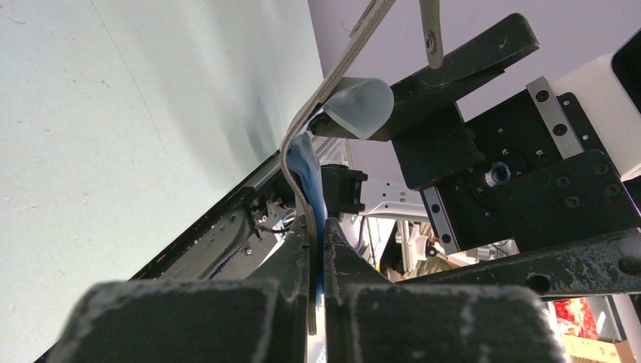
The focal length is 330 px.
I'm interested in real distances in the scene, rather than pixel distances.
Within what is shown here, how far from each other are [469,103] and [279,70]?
0.395m

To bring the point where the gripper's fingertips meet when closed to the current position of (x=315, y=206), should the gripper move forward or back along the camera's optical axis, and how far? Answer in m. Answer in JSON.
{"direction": "back", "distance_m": 0.029}

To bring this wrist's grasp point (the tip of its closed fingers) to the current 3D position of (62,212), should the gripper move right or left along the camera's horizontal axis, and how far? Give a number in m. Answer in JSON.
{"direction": "left", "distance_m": 0.228}

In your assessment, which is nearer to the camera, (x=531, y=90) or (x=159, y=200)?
(x=531, y=90)

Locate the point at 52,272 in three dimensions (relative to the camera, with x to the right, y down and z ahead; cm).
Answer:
(-23.4, 7.8, 27.8)

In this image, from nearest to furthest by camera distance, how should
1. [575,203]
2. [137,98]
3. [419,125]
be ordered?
[575,203] → [419,125] → [137,98]

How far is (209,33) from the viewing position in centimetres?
42.2

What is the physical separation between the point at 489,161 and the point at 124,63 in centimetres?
34.5

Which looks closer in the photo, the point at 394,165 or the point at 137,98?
the point at 137,98

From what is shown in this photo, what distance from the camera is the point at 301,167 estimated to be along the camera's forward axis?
0.384 feet

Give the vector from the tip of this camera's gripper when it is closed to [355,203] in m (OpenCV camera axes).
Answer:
(0.051, 0.013, 0.344)

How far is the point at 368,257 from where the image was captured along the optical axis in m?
0.966

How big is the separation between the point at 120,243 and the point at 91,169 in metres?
0.080

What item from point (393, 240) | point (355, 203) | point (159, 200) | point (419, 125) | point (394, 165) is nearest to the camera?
point (419, 125)

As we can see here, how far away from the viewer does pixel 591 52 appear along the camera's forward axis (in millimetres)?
548

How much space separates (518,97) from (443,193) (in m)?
0.070

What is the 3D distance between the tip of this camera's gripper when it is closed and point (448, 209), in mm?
99

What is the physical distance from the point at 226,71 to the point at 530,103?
1.271 feet

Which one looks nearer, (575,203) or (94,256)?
(575,203)

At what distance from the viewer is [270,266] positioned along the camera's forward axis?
0.088 meters

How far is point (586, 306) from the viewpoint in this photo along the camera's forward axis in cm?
369.5

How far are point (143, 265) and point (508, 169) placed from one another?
14.17 inches

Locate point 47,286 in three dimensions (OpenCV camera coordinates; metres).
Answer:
(-0.236, 0.089, 0.275)

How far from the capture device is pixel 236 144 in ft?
1.565

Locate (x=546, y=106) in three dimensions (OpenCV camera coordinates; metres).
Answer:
(0.116, -0.039, 0.167)

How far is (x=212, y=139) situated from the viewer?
43.5 cm

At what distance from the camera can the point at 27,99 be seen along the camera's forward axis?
259 mm
